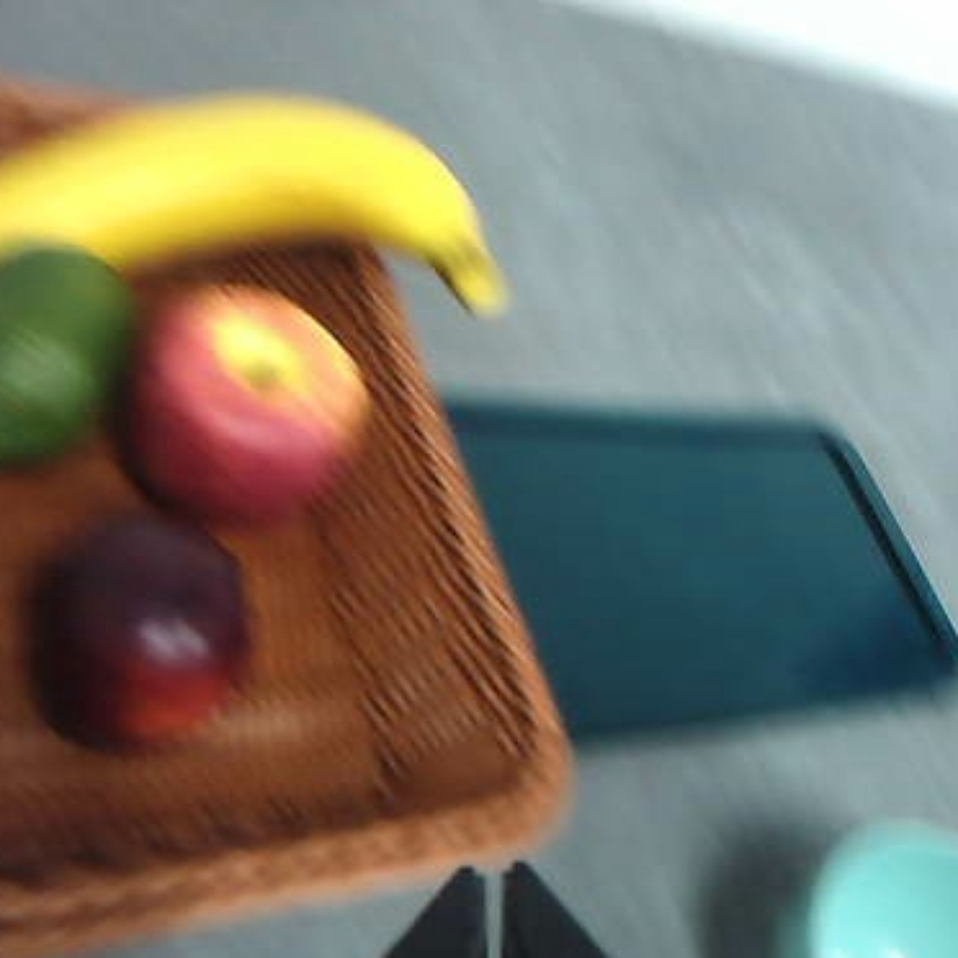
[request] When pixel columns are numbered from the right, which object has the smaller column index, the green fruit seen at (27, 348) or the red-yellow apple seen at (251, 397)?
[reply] the red-yellow apple
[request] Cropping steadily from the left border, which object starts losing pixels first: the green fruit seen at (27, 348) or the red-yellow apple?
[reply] the green fruit
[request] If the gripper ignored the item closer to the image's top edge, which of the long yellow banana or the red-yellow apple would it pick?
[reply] the red-yellow apple
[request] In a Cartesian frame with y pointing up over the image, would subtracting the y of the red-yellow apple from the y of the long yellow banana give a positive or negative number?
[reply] positive
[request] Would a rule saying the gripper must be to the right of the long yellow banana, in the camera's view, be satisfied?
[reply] yes
